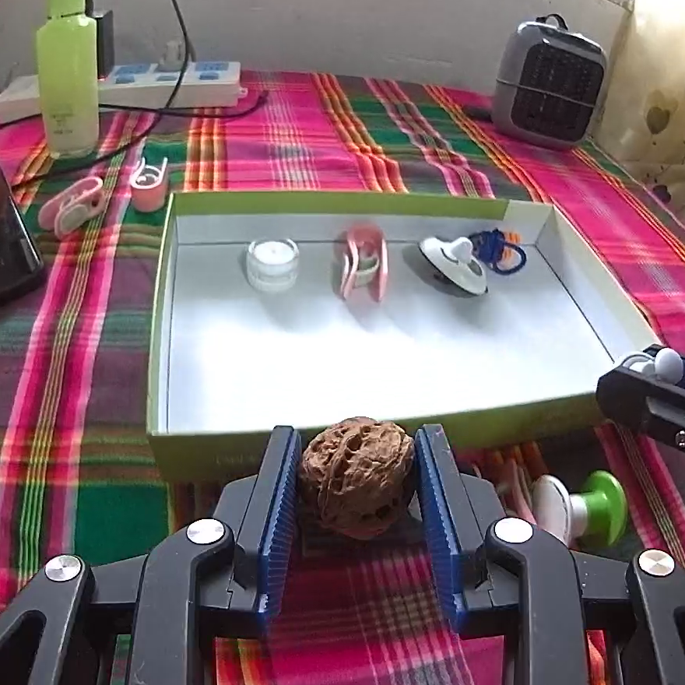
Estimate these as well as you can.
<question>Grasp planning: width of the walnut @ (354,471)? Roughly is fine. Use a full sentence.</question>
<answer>A grasp on the walnut @ (354,471) requires a jaw opening of about 3 centimetres.</answer>
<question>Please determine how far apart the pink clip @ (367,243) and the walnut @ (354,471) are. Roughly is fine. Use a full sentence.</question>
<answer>As the crow flies, the pink clip @ (367,243) to the walnut @ (354,471) is 18 centimetres.</answer>
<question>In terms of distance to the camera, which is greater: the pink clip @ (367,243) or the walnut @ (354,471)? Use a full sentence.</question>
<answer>For the pink clip @ (367,243) versus the walnut @ (354,471), the deeper object is the pink clip.</answer>
